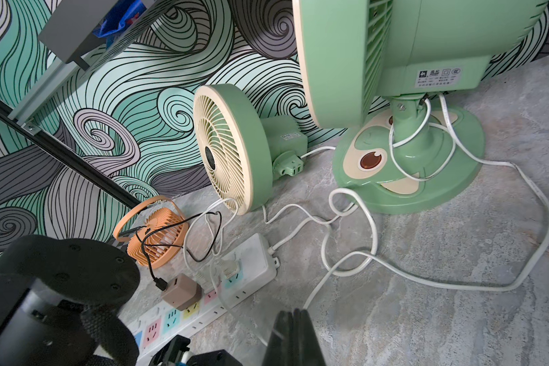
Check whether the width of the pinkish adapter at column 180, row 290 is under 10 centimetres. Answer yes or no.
Yes.

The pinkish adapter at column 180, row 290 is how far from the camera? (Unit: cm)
About 34.7 centimetres.

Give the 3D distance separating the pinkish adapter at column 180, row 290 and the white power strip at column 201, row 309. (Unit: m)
About 0.044 metres.

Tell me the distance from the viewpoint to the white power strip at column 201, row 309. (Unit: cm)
About 35.7 centimetres.

